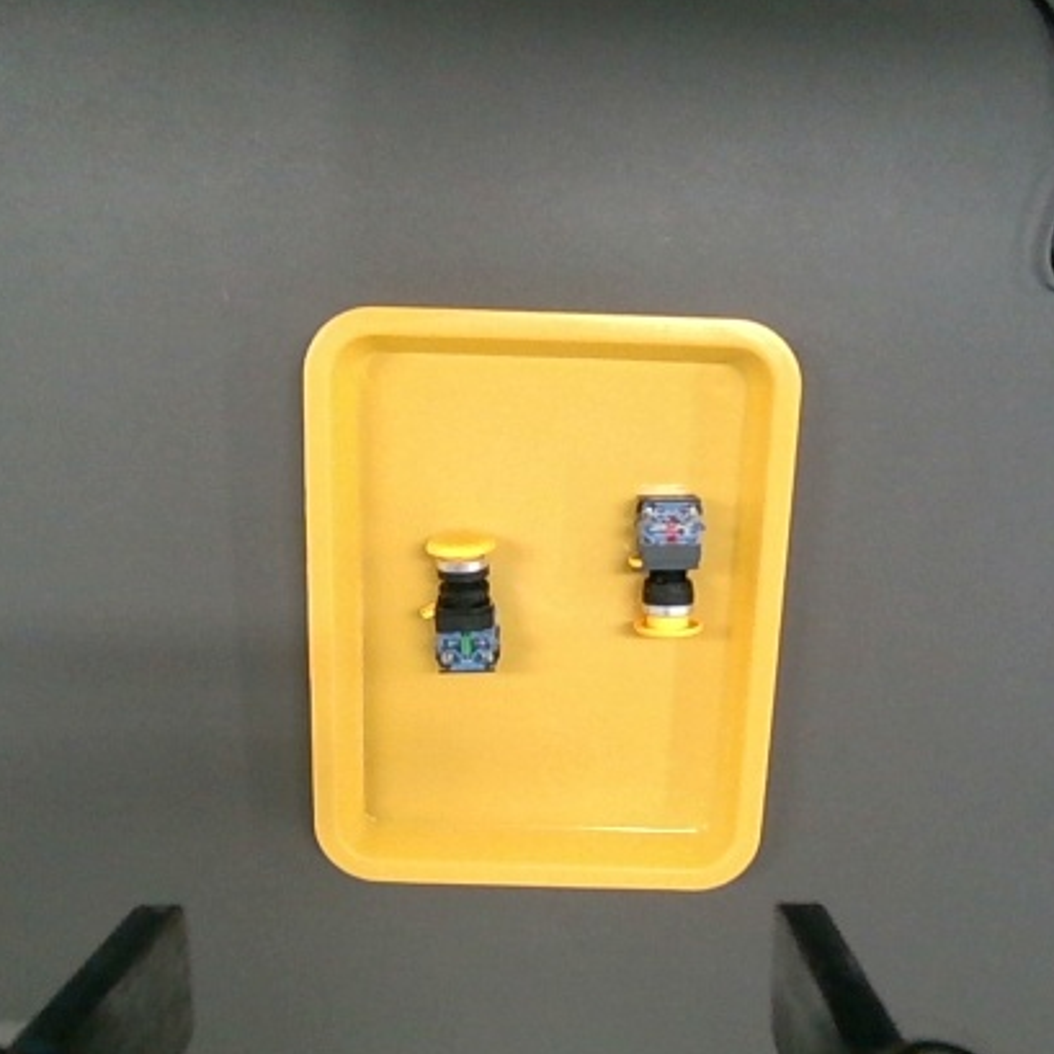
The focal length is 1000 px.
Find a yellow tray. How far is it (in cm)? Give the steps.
Location: (599, 764)
Opposite edges: (534, 882), (555, 315)
Span in pixels = √((555 - 534)² + (882 - 315)²) = 567 px
Physical span ≈ 33.1 cm
Distance from the camera = focal length × physical span / span in pixels = 1000 × 33.1 / 567 = 58.4 cm
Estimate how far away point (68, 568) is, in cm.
58.7
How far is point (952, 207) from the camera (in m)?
0.535
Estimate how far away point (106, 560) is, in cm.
58.6
